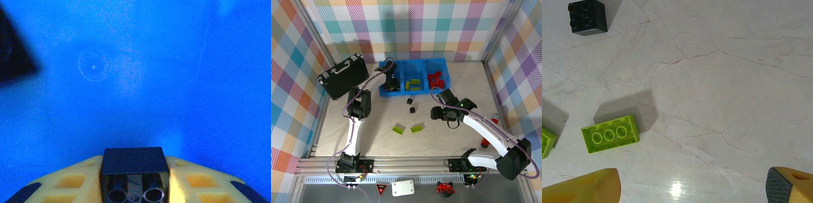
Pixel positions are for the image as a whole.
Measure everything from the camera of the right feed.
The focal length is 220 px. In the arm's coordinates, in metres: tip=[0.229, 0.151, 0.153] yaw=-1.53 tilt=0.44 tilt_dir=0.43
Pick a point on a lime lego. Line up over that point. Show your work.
Lime lego: pixel (610, 134)
Where the gripper would land: (716, 122)
Gap right in the picture ≈ -0.121 m
Gap up in the picture ≈ -0.015 m
Picture right, in the arm's axes = (cos(yaw), sin(yaw)) = (cos(-1.53), sin(-1.53)) = (0.041, -0.999)
Picture up, in the arm's axes = (-sin(yaw), cos(yaw)) = (0.999, 0.041)
Move = gap right · picture right + gap up · picture up = -0.121 · (0.041, -0.999) + (-0.015) · (0.999, 0.041) = (-0.020, 0.120) m
Goal = tip + move = (0.229, 0.151) + (-0.020, 0.120) = (0.209, 0.271) m
Distance to move = √((-0.020)² + 0.120²) = 0.122 m
Lined up to begin with (within 0.02 m)? 0.122 ≥ 0.02, so no
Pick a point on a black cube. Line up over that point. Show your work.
Black cube: pixel (587, 16)
Where the gripper would land: (716, 122)
Gap right in the picture ≈ -0.130 m
Gap up in the picture ≈ 0.113 m
Picture right, in the arm's axes = (cos(yaw), sin(yaw)) = (cos(-1.53), sin(-1.53)) = (0.041, -0.999)
Picture up, in the arm's axes = (-sin(yaw), cos(yaw)) = (0.999, 0.041)
Move = gap right · picture right + gap up · picture up = -0.130 · (0.041, -0.999) + 0.113 · (0.999, 0.041) = (0.108, 0.135) m
Goal = tip + move = (0.229, 0.151) + (0.108, 0.135) = (0.337, 0.286) m
Distance to move = √(0.108² + 0.135²) = 0.173 m
Lined up to begin with (within 0.02 m)? 0.173 ≥ 0.02, so no
